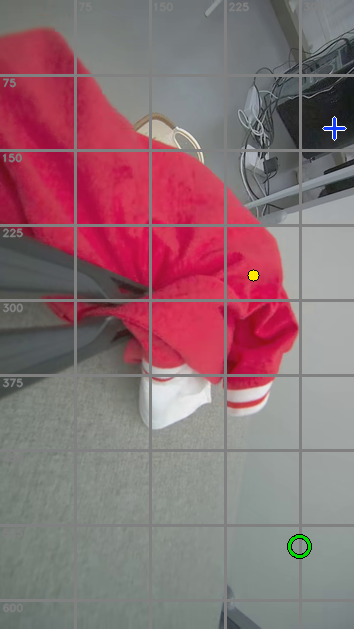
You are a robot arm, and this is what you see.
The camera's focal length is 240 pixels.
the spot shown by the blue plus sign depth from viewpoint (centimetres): 152
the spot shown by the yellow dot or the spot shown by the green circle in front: spot shown by the yellow dot
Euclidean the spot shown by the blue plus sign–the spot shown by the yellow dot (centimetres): 213
